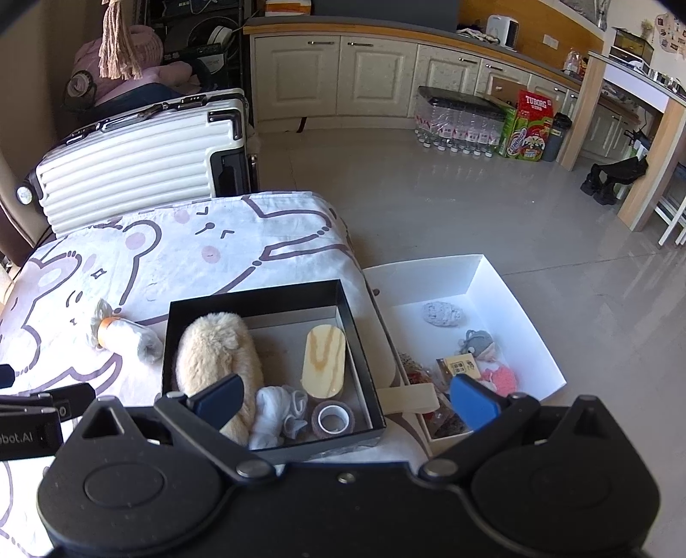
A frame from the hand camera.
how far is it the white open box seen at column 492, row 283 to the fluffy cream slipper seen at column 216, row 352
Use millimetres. 507 millimetres
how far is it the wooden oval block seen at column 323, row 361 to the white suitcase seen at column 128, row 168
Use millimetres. 510 millimetres
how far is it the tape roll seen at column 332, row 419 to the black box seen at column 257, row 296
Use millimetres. 155 millimetres
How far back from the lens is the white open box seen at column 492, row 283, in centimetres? 57.8 centimetres
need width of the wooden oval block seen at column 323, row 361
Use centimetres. 4.4 centimetres
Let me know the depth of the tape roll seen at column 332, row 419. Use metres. 0.298 metres
